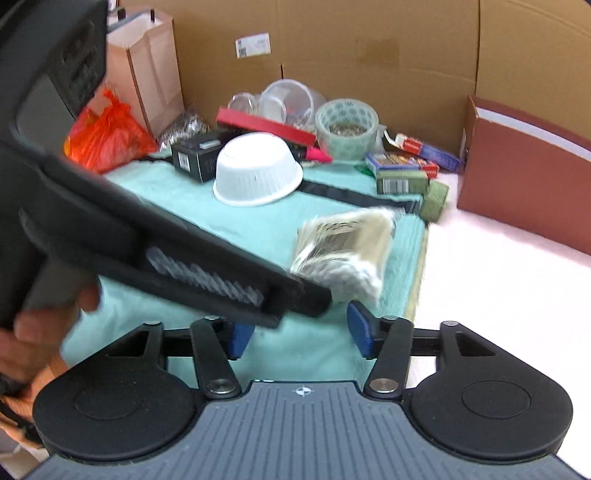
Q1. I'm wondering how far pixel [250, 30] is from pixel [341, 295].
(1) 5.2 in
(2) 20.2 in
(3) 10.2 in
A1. 2

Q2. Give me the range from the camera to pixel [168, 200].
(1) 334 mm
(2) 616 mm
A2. 1

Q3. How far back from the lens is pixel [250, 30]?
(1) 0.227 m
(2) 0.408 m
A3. 2

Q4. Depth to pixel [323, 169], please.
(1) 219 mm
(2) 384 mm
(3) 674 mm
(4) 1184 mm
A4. 2

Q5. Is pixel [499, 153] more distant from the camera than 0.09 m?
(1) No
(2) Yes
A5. 2

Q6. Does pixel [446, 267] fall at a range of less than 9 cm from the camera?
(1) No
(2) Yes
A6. 1

